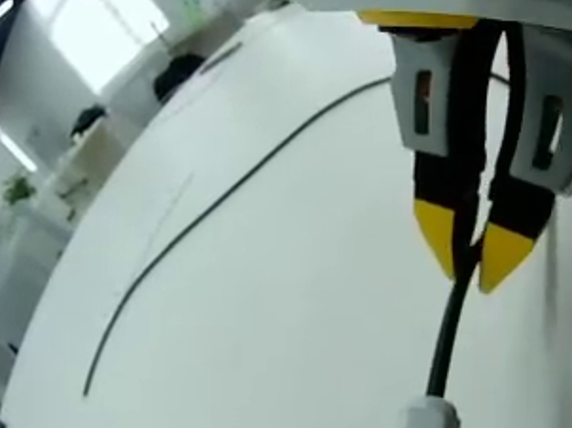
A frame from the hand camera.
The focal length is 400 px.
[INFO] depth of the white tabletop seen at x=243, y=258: 41.4 cm
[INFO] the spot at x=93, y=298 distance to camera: 64.5 cm
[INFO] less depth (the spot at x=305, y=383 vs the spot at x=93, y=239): The spot at x=305, y=383
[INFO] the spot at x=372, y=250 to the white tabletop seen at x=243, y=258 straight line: 15.3 cm
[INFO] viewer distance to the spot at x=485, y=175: 29.0 cm
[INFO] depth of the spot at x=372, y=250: 31.1 cm
